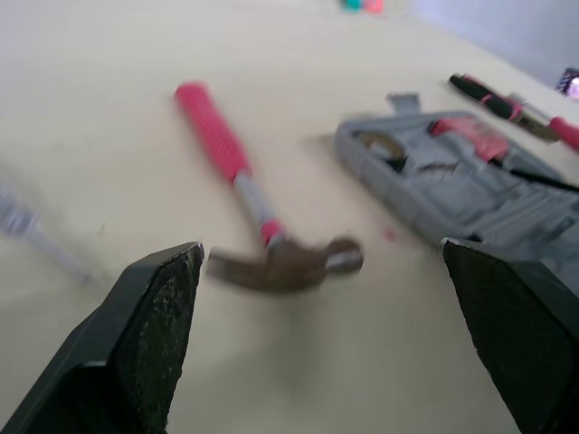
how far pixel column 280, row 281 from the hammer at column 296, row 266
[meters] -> Approx. 0.009 m.
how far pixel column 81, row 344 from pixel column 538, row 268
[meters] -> Approx. 0.086 m.
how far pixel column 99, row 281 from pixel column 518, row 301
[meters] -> Approx. 0.133 m.
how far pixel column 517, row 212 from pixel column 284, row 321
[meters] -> Approx. 0.193 m.
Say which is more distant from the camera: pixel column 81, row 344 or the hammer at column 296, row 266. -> The hammer at column 296, row 266.
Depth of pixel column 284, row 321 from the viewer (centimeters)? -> Approx. 14.5 cm.
